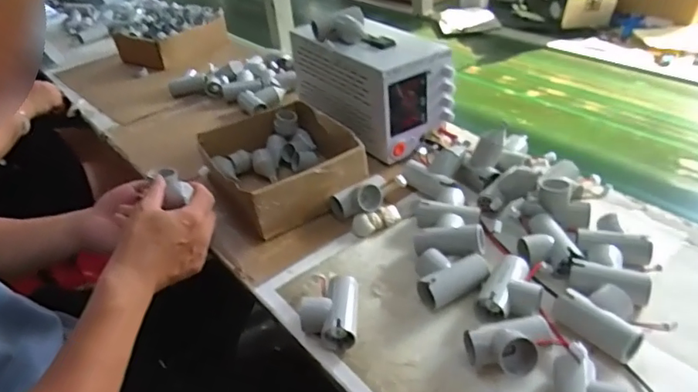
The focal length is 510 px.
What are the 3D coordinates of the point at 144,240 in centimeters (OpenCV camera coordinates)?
(-21.1, 4.6, 53.0)

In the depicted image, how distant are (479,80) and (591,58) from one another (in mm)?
257

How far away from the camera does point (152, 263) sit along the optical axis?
0.532 m

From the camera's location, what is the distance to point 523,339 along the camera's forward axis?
1.474ft

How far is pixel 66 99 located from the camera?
115.5cm

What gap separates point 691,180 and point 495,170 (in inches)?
10.71

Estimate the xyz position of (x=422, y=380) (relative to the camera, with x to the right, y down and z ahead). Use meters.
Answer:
(0.068, 0.171, 0.474)

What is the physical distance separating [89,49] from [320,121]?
1.033 metres

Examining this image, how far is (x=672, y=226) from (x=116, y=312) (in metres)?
0.622

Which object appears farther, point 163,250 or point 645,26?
point 645,26

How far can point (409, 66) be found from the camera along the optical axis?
27.62 inches

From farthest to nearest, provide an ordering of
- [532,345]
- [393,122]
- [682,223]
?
1. [393,122]
2. [682,223]
3. [532,345]

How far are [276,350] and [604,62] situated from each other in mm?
876

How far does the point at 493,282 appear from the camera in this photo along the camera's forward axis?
518 millimetres

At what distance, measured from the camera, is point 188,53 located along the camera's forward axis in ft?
3.980

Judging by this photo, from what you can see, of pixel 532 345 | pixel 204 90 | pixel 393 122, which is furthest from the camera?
pixel 204 90

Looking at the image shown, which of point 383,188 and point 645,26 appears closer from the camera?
point 383,188

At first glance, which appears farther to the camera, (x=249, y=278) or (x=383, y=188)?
(x=383, y=188)

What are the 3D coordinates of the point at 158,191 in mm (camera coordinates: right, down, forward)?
(-220, -5, 596)

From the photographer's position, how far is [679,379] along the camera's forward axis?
45.3cm

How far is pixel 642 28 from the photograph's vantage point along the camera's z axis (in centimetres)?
110.9

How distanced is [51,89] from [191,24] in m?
0.348

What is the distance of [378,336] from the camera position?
52.7 cm
